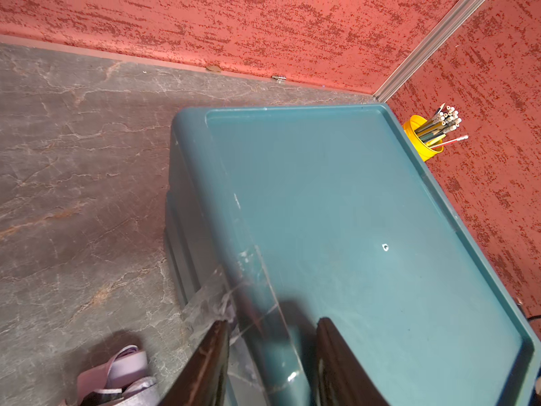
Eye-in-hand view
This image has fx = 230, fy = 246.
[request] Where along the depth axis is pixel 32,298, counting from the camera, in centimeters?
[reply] approximately 22.6 cm
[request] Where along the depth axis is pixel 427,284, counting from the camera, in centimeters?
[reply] approximately 13.9 cm
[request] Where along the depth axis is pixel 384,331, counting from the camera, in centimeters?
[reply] approximately 11.1 cm
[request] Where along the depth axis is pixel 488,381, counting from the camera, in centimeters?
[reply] approximately 12.8 cm
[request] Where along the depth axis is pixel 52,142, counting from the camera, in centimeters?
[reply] approximately 28.9 cm
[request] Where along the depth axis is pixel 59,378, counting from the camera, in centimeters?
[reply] approximately 21.2 cm
